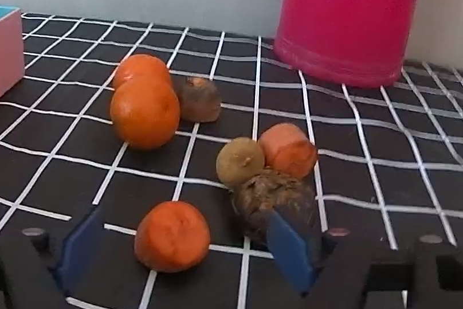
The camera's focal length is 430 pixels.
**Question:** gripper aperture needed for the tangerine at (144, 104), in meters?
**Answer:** Side to side, the width of the tangerine at (144, 104) is about 0.039 m.

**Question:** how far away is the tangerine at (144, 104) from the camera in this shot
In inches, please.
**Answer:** The tangerine at (144, 104) sits 9.4 in from the camera.

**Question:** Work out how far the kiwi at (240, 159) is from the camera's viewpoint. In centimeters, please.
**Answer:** Relative to the camera, the kiwi at (240, 159) sits at a depth of 21.9 cm.

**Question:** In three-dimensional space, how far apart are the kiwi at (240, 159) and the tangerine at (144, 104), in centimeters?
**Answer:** The estimated distance from the tangerine at (144, 104) to the kiwi at (240, 159) is 6.2 cm.

